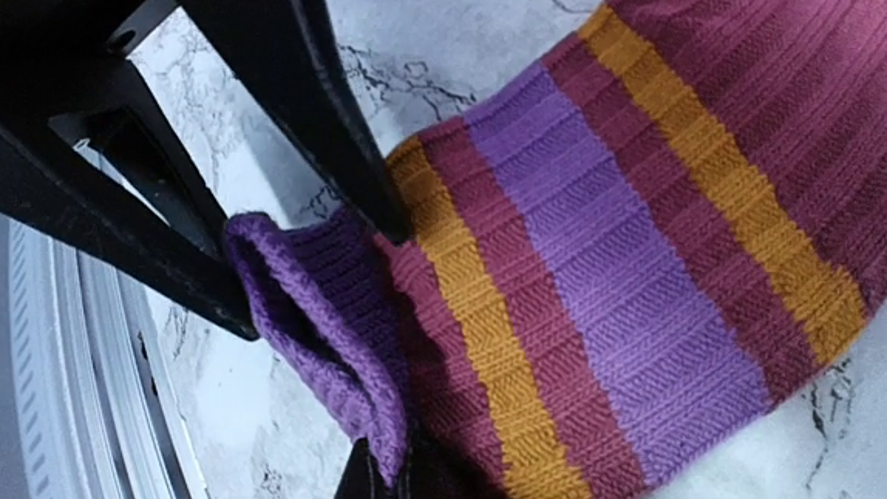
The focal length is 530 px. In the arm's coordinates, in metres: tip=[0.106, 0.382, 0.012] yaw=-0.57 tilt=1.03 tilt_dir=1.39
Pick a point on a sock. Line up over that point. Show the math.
Sock: at (648, 249)
Where the gripper would land: (397, 457)
Error right in the image ≈ 0.053 m
Error up in the image ≈ 0.032 m
Image right, in the arm's axes = (cos(yaw), sin(yaw)) = (cos(-0.57), sin(-0.57)) = (0.842, -0.540)
Image up, in the arm's axes = (-sin(yaw), cos(yaw)) = (0.540, 0.842)
Move = error right · image right + error up · image up = 0.053 · (0.842, -0.540) + 0.032 · (0.540, 0.842) = (0.062, -0.002) m
Goal = tip + move = (0.106, 0.382) + (0.062, -0.002) = (0.168, 0.380) m
Length of the move = √(0.062² + (-0.002)²) = 0.062 m
Lined up before the move (within 0.02 m)? 0.062 ≥ 0.02, so no
